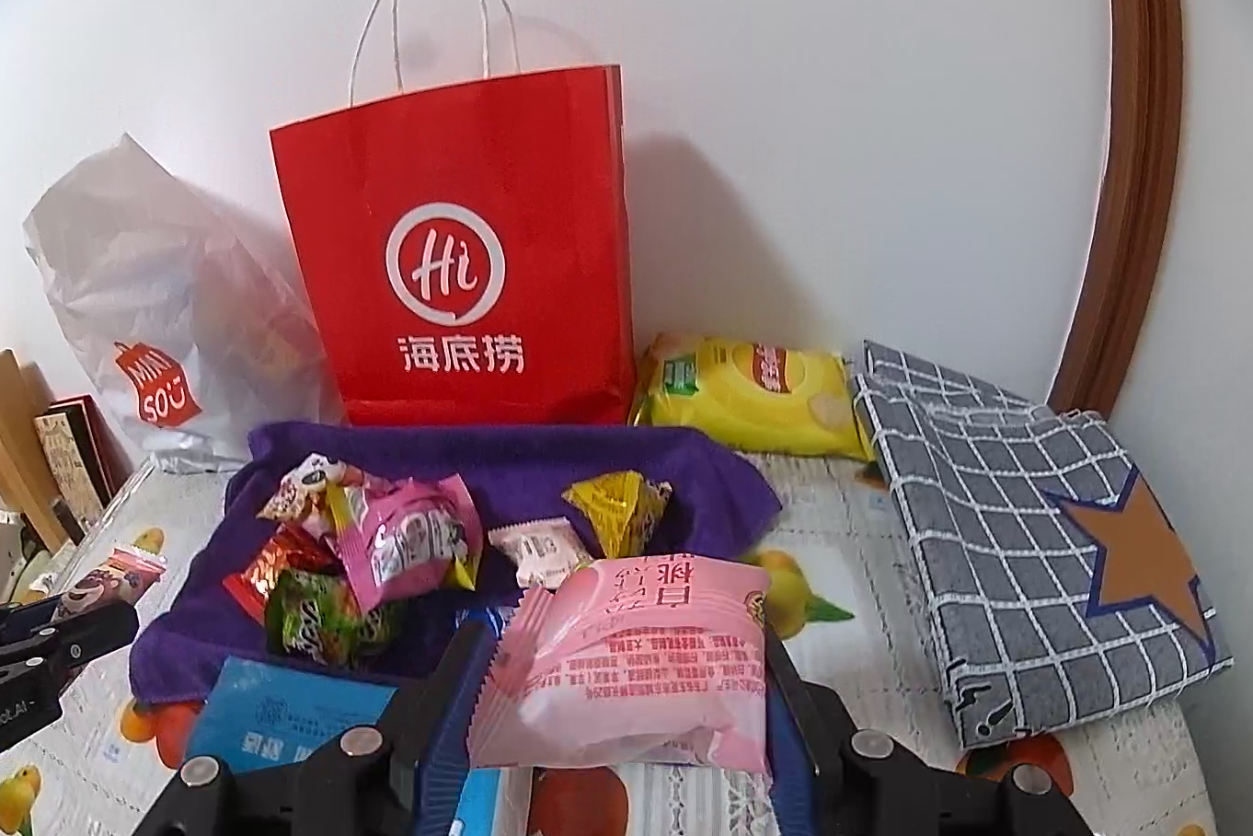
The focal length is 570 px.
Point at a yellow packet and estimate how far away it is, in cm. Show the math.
Location: (623, 505)
Edge pixels: (604, 474), (650, 539)
Apparent size = √((650 - 604)² + (539 - 474)²) = 80 px
Physical size ≈ 4.5 cm
Distance = focal length × physical size / apparent size = 570 × 4.5 / 80 = 32.1 cm
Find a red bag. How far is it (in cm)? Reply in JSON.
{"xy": [459, 218], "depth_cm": 30.7}
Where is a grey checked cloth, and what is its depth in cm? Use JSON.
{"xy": [981, 464], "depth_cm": 37.6}
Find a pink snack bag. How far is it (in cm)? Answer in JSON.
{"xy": [643, 659], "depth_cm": 9.8}
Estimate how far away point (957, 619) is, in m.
0.257
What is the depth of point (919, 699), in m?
0.257
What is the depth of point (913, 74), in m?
0.314
